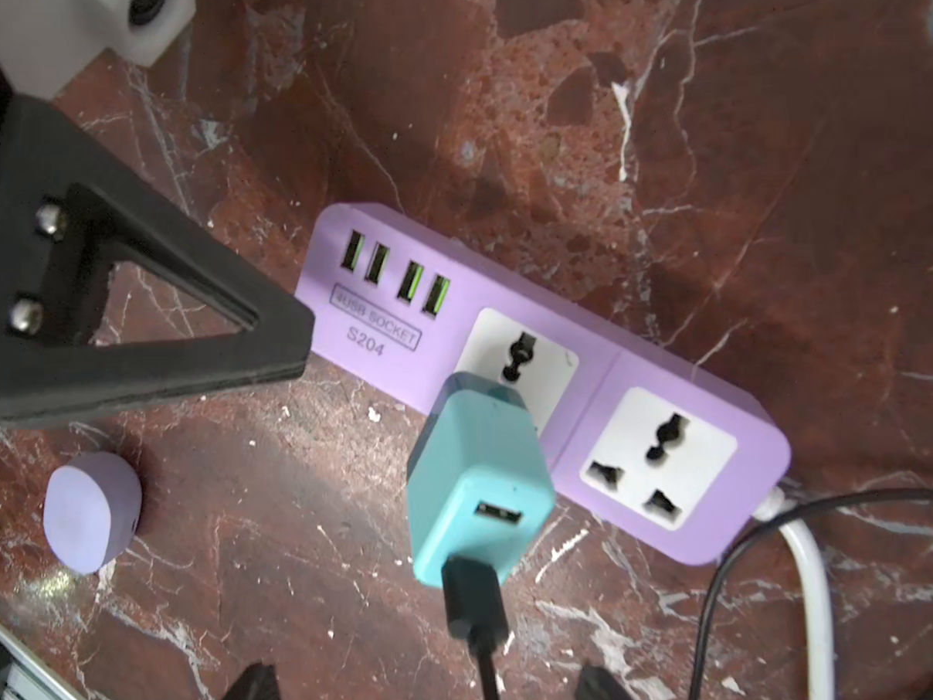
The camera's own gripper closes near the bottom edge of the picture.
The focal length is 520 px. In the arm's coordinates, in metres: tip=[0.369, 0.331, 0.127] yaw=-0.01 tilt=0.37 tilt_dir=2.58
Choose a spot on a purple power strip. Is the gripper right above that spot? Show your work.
Purple power strip: pixel (401, 345)
Spot straight below the gripper: (466, 581)
Gap right in the picture ≈ -0.036 m
Gap up in the picture ≈ 0.041 m
Picture right, in the arm's axes = (cos(yaw), sin(yaw)) = (cos(-0.01), sin(-0.01)) = (1.000, -0.010)
Picture up, in the arm's axes = (-sin(yaw), cos(yaw)) = (0.010, 1.000)
Move = gap right × picture right + gap up × picture up = -0.036 × (1.000, -0.010) + 0.041 × (0.010, 1.000) = (-0.036, 0.041) m
New position = tip + move = (0.369, 0.331) + (-0.036, 0.041) = (0.333, 0.372) m
Distance to move = √((-0.036)² + 0.041²) = 0.055 m
Lined up (within 0.02 m)? 0.055 ≥ 0.02, so no
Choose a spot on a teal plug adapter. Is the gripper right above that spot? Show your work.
Teal plug adapter: pixel (483, 497)
Spot straight below the gripper: (466, 581)
Gap right in the picture ≈ 0.002 m
Gap up in the picture ≈ 0.018 m
Picture right, in the arm's axes = (cos(yaw), sin(yaw)) = (cos(-0.01), sin(-0.01)) = (1.000, -0.010)
Picture up, in the arm's axes = (-sin(yaw), cos(yaw)) = (0.010, 1.000)
Move = gap right × picture right + gap up × picture up = 0.002 × (1.000, -0.010) + 0.018 × (0.010, 1.000) = (0.002, 0.018) m
New position = tip + move = (0.369, 0.331) + (0.002, 0.018) = (0.371, 0.349) m
Distance to move = √(0.002² + 0.018²) = 0.018 m
Lined up (within 0.02 m)? 0.018 < 0.02, so yes
